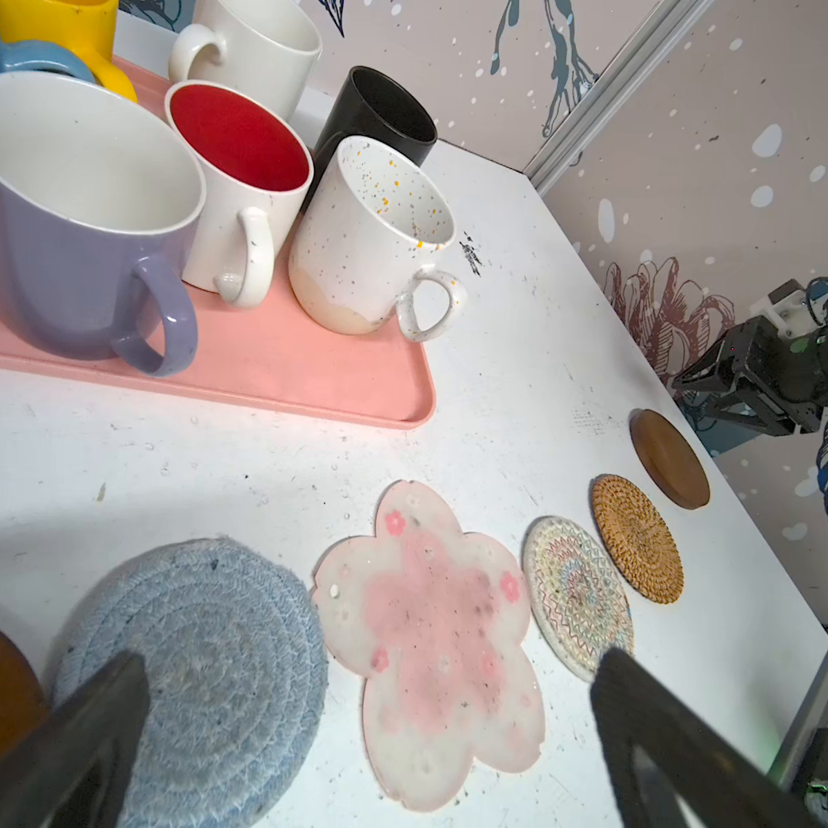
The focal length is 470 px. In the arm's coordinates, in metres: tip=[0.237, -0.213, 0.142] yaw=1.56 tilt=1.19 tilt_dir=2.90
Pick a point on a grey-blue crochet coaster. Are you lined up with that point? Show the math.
Grey-blue crochet coaster: pixel (211, 610)
Where the gripper would land if lowered straight down: (198, 733)
Offset right in the image: about -0.003 m
Offset up in the image: about 0.042 m
Image right, in the arm's axes = (cos(yaw), sin(yaw)) = (cos(1.56), sin(1.56)) = (0.011, 1.000)
Image up, in the arm's axes = (-sin(yaw), cos(yaw)) = (-1.000, 0.011)
Move = offset right * image right + offset up * image up = -0.003 * (0.011, 1.000) + 0.042 * (-1.000, 0.011) = (-0.042, -0.003) m
New position = tip + move = (0.237, -0.213) + (-0.042, -0.003) = (0.195, -0.216) m
Length of the move = sqrt((-0.042)^2 + (-0.003)^2) = 0.042 m
Lined up (within 0.02 m)? 0.042 >= 0.02, so no
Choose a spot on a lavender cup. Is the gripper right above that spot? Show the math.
Lavender cup: pixel (82, 176)
Where the gripper would land if lowered straight down: (198, 733)
Offset right in the image: about -0.114 m
Offset up in the image: about 0.209 m
Image right, in the arm's axes = (cos(yaw), sin(yaw)) = (cos(1.56), sin(1.56)) = (0.011, 1.000)
Image up, in the arm's axes = (-sin(yaw), cos(yaw)) = (-1.000, 0.011)
Move = offset right * image right + offset up * image up = -0.114 * (0.011, 1.000) + 0.209 * (-1.000, 0.011) = (-0.210, -0.112) m
New position = tip + move = (0.237, -0.213) + (-0.210, -0.112) = (0.027, -0.325) m
Length of the move = sqrt((-0.210)^2 + (-0.112)^2) = 0.238 m
Lined up (within 0.02 m)? 0.238 >= 0.02, so no
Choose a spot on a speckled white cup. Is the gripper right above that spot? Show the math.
Speckled white cup: pixel (377, 231)
Where the gripper would land if lowered straight down: (198, 733)
Offset right in the image: about 0.031 m
Offset up in the image: about 0.219 m
Image right, in the arm's axes = (cos(yaw), sin(yaw)) = (cos(1.56), sin(1.56)) = (0.011, 1.000)
Image up, in the arm's axes = (-sin(yaw), cos(yaw)) = (-1.000, 0.011)
Move = offset right * image right + offset up * image up = 0.031 * (0.011, 1.000) + 0.219 * (-1.000, 0.011) = (-0.219, 0.033) m
New position = tip + move = (0.237, -0.213) + (-0.219, 0.033) = (0.018, -0.180) m
Length of the move = sqrt((-0.219)^2 + 0.033^2) = 0.221 m
Lined up (within 0.02 m)? 0.221 >= 0.02, so no
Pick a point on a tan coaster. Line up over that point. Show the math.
Tan coaster: pixel (639, 541)
Where the gripper would land if lowered straight down: (198, 733)
Offset right in the image: about 0.348 m
Offset up in the image: about 0.142 m
Image right, in the arm's axes = (cos(yaw), sin(yaw)) = (cos(1.56), sin(1.56)) = (0.011, 1.000)
Image up, in the arm's axes = (-sin(yaw), cos(yaw)) = (-1.000, 0.011)
Move = offset right * image right + offset up * image up = 0.348 * (0.011, 1.000) + 0.142 * (-1.000, 0.011) = (-0.138, 0.350) m
New position = tip + move = (0.237, -0.213) + (-0.138, 0.350) = (0.099, 0.137) m
Length of the move = sqrt((-0.138)^2 + 0.350^2) = 0.376 m
Lined up already (within 0.02 m)? 0.376 >= 0.02, so no
